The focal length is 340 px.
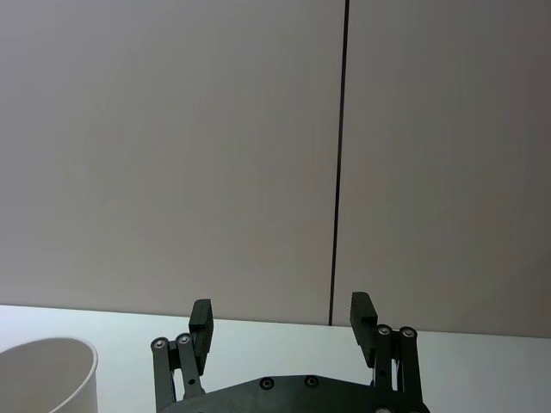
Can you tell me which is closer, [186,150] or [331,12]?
[331,12]

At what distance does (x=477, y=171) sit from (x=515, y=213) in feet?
0.22

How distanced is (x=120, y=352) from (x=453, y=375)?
0.39 metres

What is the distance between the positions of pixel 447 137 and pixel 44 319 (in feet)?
1.85

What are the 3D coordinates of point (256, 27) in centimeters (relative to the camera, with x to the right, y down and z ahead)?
(-1.6, -18.6, 34.9)

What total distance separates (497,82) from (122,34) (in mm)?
395

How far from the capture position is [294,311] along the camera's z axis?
456 millimetres

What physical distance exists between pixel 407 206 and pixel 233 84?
0.24 metres

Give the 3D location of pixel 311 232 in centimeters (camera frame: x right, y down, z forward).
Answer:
(4.7, 3.2, 41.6)

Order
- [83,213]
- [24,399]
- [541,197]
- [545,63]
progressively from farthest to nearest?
[83,213]
[541,197]
[545,63]
[24,399]

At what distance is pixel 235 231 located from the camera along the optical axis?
0.43m

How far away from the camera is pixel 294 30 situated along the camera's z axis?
1.136ft

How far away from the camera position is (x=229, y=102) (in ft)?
1.24

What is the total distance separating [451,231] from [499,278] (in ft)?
0.29

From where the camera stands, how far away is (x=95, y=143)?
16.14 inches

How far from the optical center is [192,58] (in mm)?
366

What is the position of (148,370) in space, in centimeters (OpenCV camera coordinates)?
(-13.9, 18.4, 37.8)

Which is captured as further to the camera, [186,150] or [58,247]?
[58,247]

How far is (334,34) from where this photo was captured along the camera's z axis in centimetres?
34.3

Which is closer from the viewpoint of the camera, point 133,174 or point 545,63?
point 545,63

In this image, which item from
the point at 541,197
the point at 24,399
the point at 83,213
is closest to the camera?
the point at 24,399

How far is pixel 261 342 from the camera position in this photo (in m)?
0.42

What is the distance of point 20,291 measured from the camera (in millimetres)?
494
